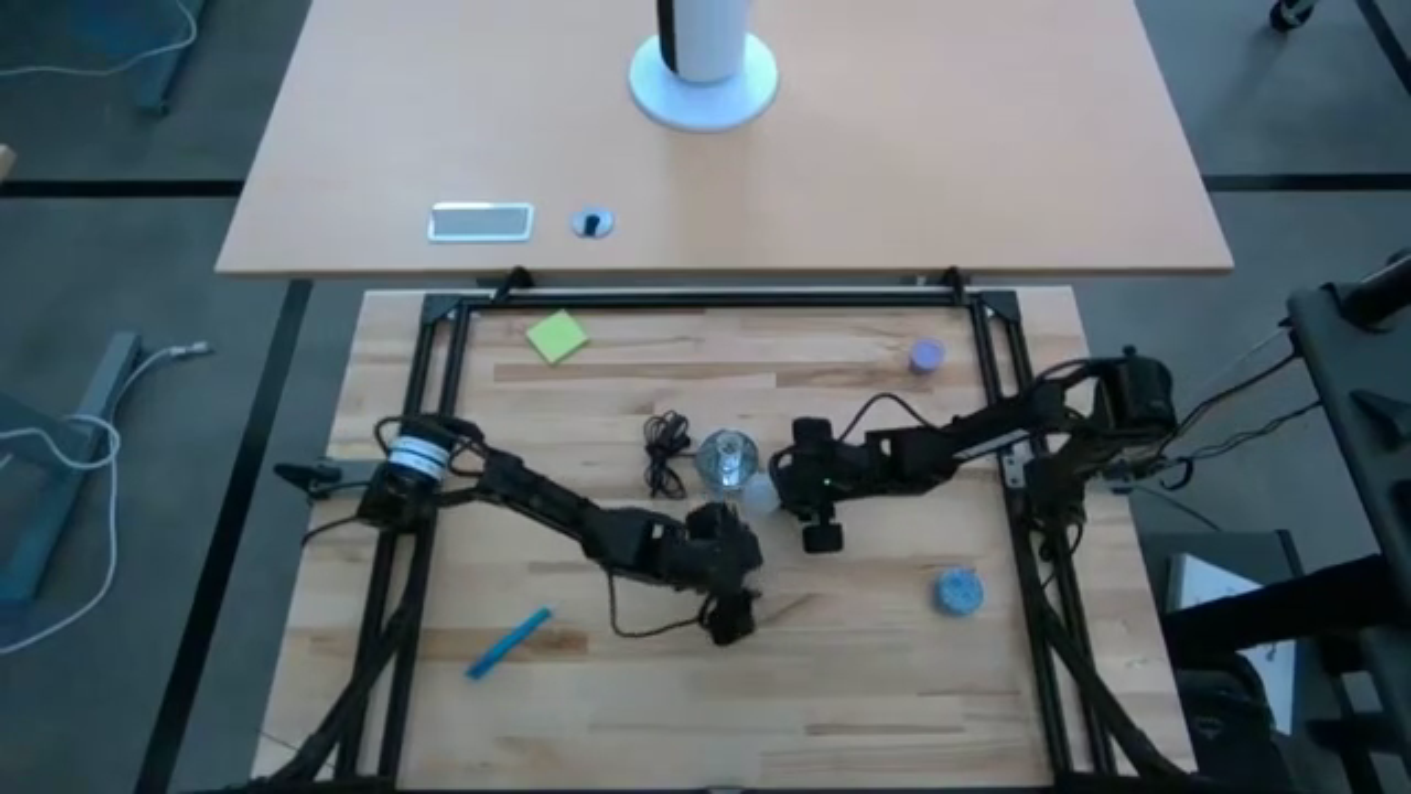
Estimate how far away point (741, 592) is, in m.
0.921
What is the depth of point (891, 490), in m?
0.840
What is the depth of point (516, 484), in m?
0.709
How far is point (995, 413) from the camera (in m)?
0.748
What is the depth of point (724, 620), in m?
0.891
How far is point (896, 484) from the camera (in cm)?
83.6
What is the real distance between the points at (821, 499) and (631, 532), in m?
0.273
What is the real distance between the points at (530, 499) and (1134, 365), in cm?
61.5
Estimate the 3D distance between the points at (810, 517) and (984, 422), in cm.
30.4
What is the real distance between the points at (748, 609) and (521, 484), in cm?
35.3
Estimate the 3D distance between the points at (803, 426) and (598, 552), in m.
0.348
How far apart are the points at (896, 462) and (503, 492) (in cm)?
45.5
